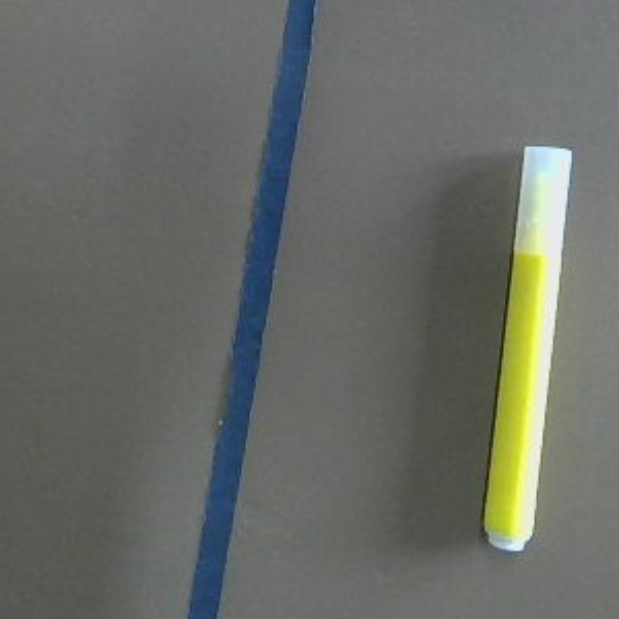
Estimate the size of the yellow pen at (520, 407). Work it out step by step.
True span: about 13.4 cm
Opposite edges: (505, 549), (548, 147)
Span in the image = sqrt((548 - 505)^2 + (549 - 147)^2) = 404 px
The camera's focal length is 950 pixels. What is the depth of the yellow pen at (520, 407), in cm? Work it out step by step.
Depth = focal length * true span / span in the image = 950 * 13.4 / 404 = 31.5 cm
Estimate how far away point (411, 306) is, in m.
0.33
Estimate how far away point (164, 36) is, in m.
0.32
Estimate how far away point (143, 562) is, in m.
0.32
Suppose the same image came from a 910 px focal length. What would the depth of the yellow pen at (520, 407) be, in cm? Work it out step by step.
Depth = focal length * true span / span in the image = 910 * 13.4 / 404 = 30.2 cm
